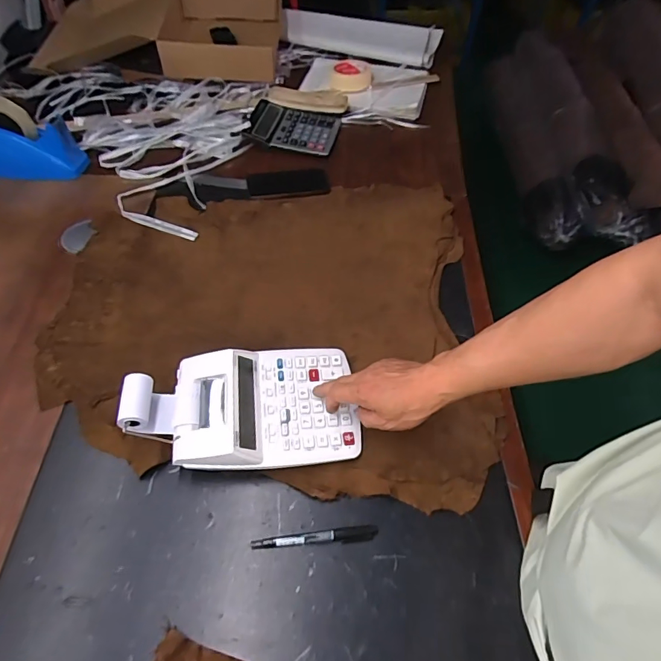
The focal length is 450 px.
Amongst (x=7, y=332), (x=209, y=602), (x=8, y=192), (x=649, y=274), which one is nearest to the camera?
(x=649, y=274)

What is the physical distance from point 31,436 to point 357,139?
0.86 meters

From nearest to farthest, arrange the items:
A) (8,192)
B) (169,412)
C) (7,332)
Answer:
(169,412) < (7,332) < (8,192)

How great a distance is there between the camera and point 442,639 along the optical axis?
1.513ft

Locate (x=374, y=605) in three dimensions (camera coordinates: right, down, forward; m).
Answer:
(0.046, 0.289, 0.478)

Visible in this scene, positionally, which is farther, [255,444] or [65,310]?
[65,310]

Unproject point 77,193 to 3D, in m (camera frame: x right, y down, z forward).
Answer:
(-0.507, -0.275, 0.910)

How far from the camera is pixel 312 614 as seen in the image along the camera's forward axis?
0.47 metres

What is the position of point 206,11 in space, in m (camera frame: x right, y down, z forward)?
(-0.359, -0.926, 1.316)

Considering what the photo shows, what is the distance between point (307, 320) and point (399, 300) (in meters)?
0.15

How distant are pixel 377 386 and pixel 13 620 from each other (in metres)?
0.45

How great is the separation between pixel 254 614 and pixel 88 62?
1.26 m

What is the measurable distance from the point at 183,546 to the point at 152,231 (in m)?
0.55

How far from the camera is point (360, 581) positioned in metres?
0.49

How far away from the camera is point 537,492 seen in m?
0.50

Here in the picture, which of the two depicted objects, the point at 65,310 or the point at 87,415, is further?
the point at 65,310

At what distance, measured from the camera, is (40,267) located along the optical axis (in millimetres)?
778

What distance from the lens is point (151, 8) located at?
1315 millimetres

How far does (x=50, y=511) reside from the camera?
52.6 centimetres

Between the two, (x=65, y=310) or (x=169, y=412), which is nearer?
(x=169, y=412)

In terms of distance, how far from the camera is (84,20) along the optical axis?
134.1 centimetres

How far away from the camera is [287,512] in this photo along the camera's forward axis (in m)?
0.53

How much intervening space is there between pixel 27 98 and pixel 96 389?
3.151ft
